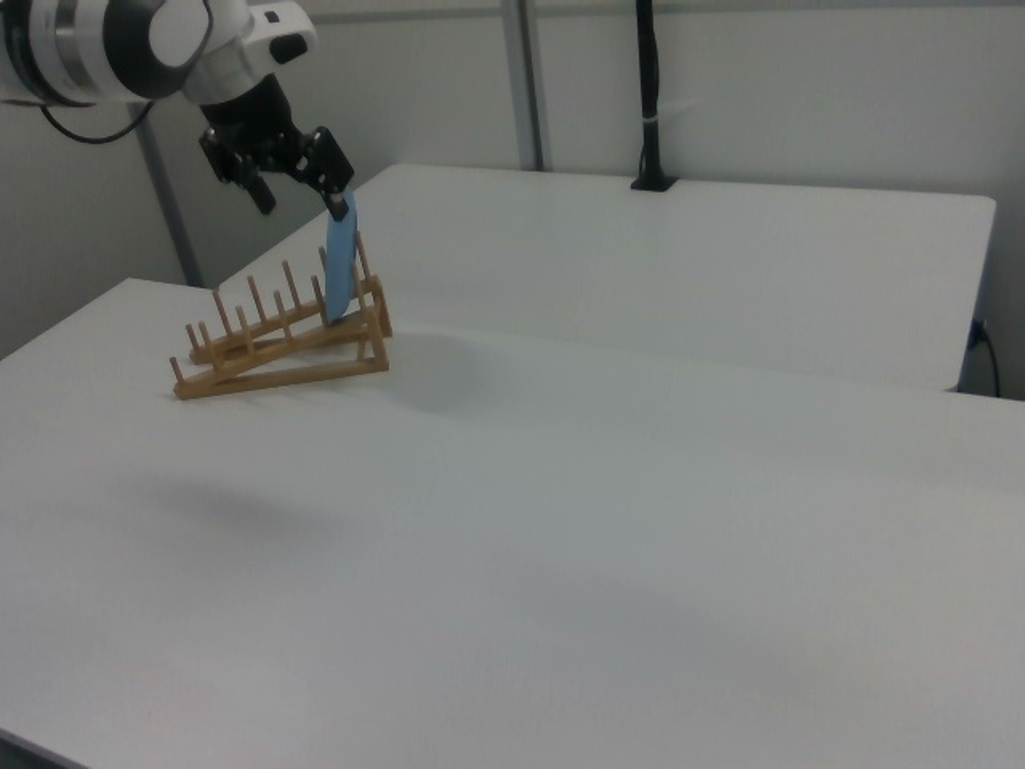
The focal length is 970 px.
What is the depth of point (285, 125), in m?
0.91
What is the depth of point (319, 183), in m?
0.95
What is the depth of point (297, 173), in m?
0.94
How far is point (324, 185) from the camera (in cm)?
95.4
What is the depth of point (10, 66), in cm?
75.6
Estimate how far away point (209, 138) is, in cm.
96.0
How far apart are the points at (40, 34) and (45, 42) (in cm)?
0.7
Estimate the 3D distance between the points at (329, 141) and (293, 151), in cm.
3.5
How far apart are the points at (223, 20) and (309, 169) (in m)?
0.17
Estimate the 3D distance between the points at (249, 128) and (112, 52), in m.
0.18
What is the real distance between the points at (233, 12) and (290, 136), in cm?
12.9
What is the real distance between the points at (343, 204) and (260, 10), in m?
0.20
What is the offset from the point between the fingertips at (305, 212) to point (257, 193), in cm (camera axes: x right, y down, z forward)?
-4.8, -1.9, -0.8
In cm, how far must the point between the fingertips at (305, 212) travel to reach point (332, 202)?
5.6
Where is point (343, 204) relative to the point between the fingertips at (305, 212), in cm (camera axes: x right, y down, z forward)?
4.7, -0.2, -3.6
